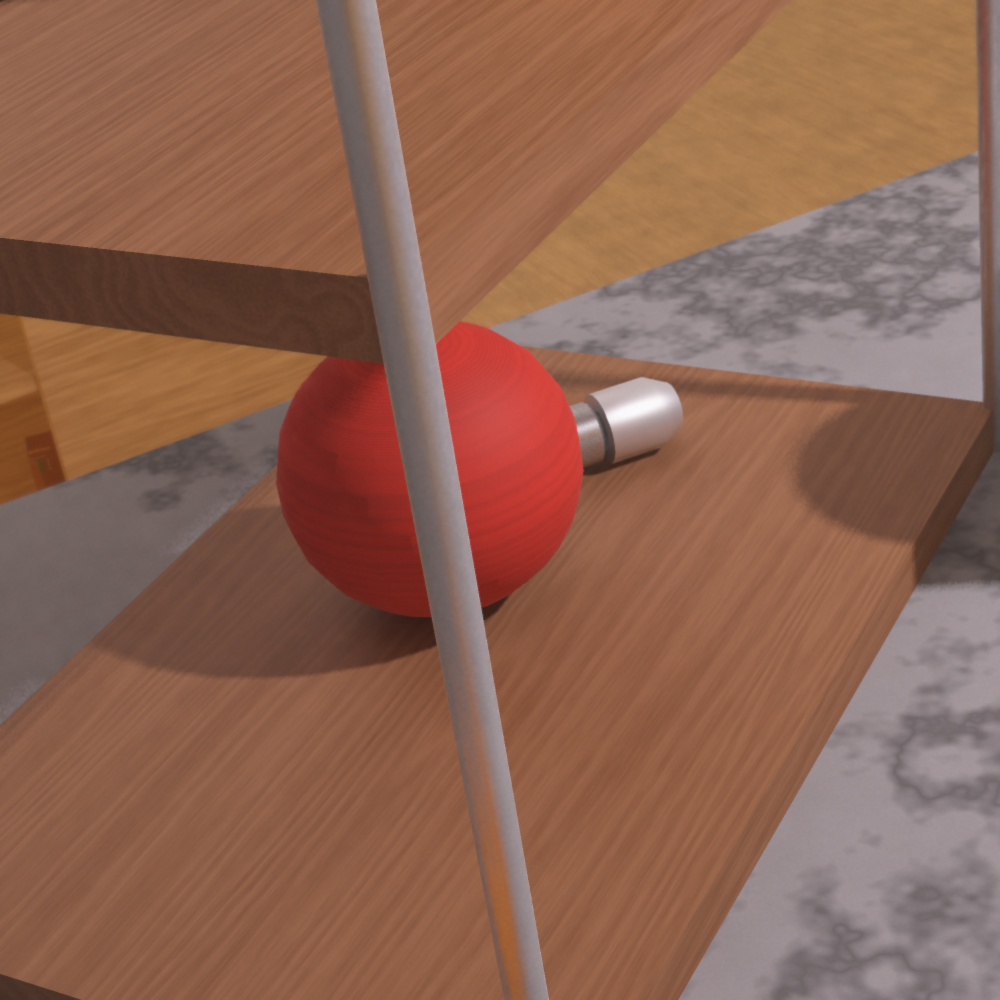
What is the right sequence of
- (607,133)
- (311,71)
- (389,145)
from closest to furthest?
(389,145)
(607,133)
(311,71)

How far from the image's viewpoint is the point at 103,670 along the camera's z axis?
0.567 m

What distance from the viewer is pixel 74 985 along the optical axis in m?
0.464

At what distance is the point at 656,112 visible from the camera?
0.380m

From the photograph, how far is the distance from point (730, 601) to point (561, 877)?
0.111 metres

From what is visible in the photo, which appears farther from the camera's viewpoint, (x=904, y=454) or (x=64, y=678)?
(x=904, y=454)

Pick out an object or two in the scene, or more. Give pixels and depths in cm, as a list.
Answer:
- plug [627,420]: 61.0 cm

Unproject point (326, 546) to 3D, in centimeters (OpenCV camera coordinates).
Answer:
(-4.5, 1.2, 53.7)

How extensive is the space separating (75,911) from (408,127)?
0.219m

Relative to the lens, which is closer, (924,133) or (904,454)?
(904,454)

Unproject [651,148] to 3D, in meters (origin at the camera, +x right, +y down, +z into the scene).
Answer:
(0.233, -0.541, 3.214)

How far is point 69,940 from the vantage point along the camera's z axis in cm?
47.7

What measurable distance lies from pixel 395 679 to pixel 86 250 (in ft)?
0.757

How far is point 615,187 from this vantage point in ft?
10.194

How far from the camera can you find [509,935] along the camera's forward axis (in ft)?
1.218

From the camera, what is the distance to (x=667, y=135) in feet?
10.661

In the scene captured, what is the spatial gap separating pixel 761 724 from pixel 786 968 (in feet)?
0.228

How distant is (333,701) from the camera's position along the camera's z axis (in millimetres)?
541
